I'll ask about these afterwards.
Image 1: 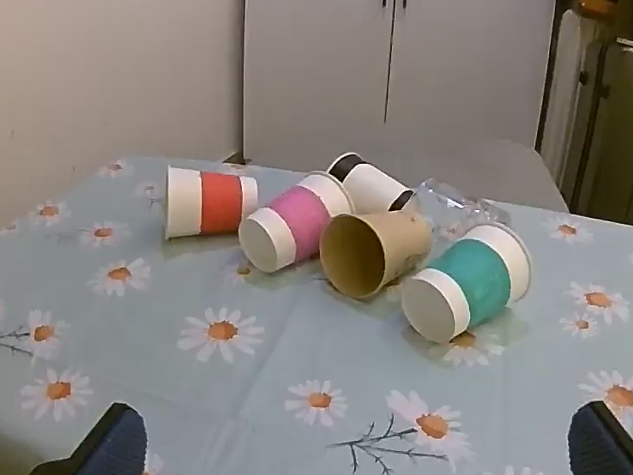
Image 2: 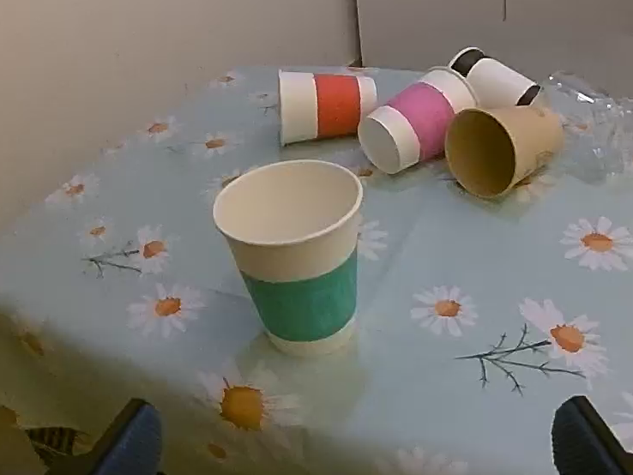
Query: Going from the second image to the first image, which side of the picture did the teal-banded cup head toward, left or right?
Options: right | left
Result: right
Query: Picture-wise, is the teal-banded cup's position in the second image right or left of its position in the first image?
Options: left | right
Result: left
